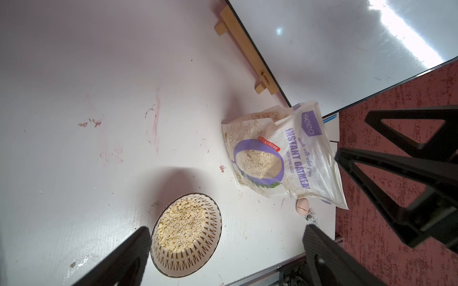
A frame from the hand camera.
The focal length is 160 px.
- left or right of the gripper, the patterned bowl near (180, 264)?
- That's left.
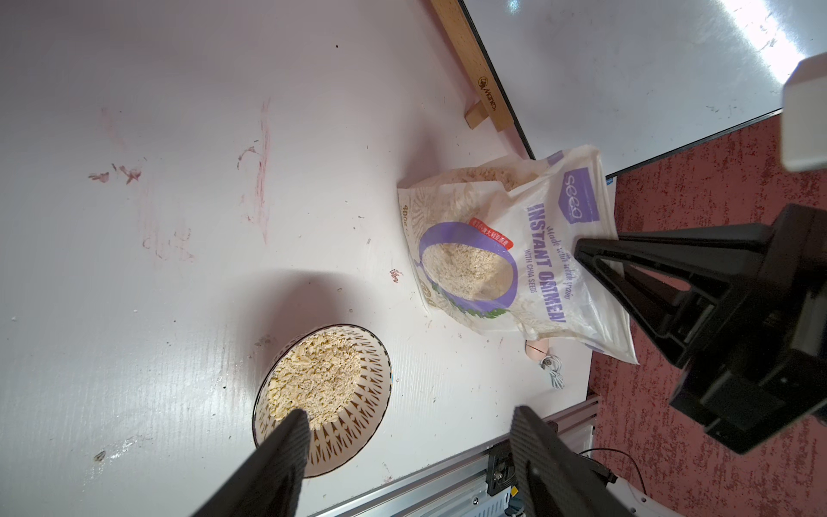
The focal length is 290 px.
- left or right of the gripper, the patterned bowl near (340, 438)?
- That's left.
